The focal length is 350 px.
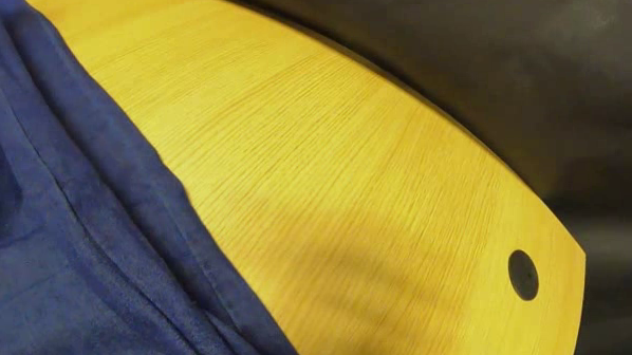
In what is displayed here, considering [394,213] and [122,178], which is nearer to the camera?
[122,178]

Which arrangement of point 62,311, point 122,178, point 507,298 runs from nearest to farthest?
point 62,311 → point 122,178 → point 507,298

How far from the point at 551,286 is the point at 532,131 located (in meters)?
0.206

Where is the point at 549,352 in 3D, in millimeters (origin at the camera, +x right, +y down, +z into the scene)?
(269, 193, 262)

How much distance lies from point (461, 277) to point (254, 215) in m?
0.187

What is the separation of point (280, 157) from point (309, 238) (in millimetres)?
77

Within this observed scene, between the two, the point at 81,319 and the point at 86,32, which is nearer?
the point at 81,319

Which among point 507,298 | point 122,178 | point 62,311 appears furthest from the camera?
point 507,298

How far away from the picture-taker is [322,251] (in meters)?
0.230

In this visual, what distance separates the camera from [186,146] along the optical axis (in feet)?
0.782

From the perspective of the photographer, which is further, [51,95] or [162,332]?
[51,95]

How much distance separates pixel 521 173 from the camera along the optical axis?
0.389 metres

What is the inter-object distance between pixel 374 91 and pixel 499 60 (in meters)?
0.146

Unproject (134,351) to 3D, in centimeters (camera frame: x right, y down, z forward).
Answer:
(-9.2, 9.5, 13.1)

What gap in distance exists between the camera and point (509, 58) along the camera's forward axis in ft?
0.921

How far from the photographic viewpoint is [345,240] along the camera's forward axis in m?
0.243

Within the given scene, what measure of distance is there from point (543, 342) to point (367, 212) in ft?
0.859

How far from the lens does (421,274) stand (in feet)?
0.824

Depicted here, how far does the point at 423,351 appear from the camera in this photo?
0.211 m

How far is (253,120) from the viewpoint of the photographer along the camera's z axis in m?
0.281

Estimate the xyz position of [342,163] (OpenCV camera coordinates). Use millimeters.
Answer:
(23, -14, 288)

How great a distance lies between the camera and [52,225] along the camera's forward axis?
0.149 meters

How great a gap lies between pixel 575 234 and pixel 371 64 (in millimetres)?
411
